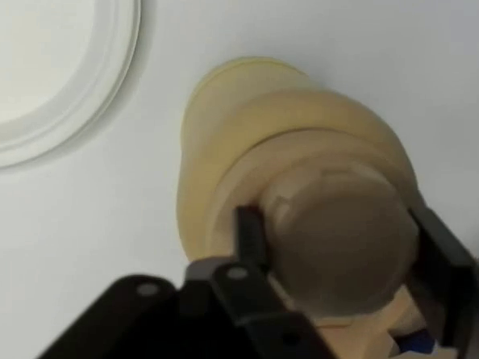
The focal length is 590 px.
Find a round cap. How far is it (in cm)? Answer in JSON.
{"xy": [338, 220], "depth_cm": 15.3}
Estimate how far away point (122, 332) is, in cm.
10.5
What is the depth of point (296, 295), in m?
0.16
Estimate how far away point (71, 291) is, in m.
0.43
